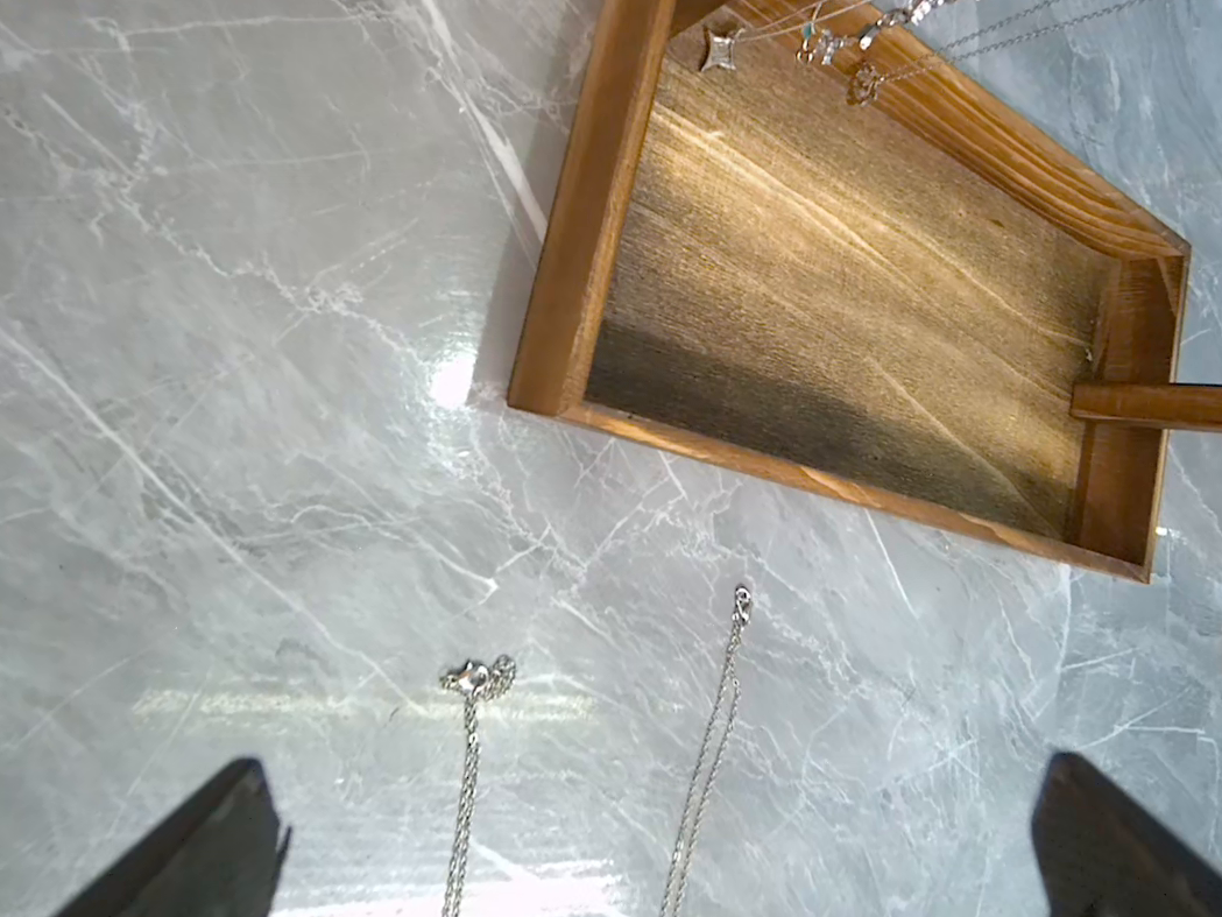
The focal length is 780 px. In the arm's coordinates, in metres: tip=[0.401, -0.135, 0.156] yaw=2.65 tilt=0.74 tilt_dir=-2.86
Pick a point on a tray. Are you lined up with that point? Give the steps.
Tray: at (594, 180)
Going straight down, the gripper lands at: (382, 566)
Error right in the image ≈ 0.049 m
Error up in the image ≈ 0.099 m
Image right, in the arm's axes = (cos(yaw), sin(yaw)) = (cos(2.65), sin(2.65)) = (-0.882, 0.472)
Image up, in the arm's axes = (-sin(yaw), cos(yaw)) = (-0.472, -0.882)
Move = error right × image right + error up × image up = 0.049 × (-0.882, 0.472) + 0.099 × (-0.472, -0.882) = (-0.090, -0.064) m
Goal = tip + move = (0.401, -0.135) + (-0.090, -0.064) = (0.311, -0.199) m
Distance to move = √((-0.090)² + (-0.064)²) = 0.110 m
Lined up (within 0.02 m)? 0.110 ≥ 0.02, so no
